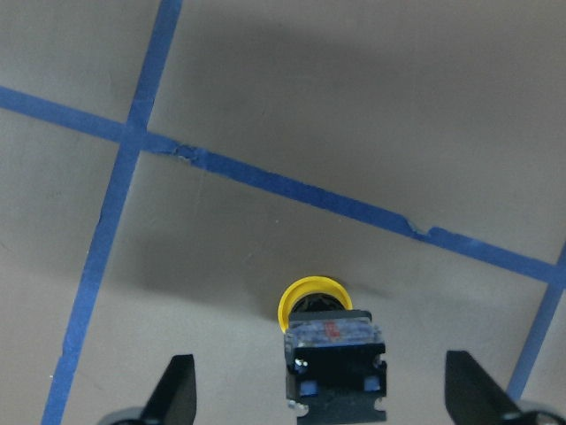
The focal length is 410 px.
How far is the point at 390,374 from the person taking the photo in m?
0.223

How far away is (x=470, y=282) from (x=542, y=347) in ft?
0.189

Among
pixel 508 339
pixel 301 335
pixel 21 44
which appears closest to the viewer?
pixel 301 335

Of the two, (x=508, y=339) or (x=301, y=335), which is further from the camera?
(x=508, y=339)

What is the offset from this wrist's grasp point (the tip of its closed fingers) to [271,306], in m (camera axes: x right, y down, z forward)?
(-0.020, -0.009, 0.056)

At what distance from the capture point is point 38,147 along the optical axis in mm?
202

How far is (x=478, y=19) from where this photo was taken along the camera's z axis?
0.207 meters

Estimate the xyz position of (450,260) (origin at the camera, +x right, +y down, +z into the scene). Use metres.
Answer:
(0.088, 0.025, 0.218)

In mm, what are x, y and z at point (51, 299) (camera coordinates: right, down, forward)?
(-120, 44, 210)

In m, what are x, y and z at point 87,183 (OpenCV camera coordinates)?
(-0.099, -0.015, 0.205)

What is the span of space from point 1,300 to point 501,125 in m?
0.273

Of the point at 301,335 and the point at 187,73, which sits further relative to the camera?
the point at 187,73

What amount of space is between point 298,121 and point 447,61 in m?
0.081

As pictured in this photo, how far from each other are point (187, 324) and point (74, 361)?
0.062 meters

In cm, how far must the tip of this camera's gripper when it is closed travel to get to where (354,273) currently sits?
6.6

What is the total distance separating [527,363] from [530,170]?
0.349 ft

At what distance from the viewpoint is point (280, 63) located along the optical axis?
204 mm

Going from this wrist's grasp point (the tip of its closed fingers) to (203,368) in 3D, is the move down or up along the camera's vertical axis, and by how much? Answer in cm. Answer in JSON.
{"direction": "down", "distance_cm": 2.4}

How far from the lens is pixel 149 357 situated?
21.5 cm

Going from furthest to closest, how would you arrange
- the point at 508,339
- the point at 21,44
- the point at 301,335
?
the point at 508,339 → the point at 21,44 → the point at 301,335

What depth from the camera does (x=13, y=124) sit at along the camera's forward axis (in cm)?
20.0

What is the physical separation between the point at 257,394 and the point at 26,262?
5.41 inches

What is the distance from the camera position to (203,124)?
0.205m

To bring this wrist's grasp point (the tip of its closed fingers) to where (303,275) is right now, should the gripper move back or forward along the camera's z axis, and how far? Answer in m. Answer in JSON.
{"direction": "forward", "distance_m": 0.055}

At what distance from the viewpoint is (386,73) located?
0.679 feet

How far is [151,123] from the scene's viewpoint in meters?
0.204

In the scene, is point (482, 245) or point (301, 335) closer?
point (301, 335)
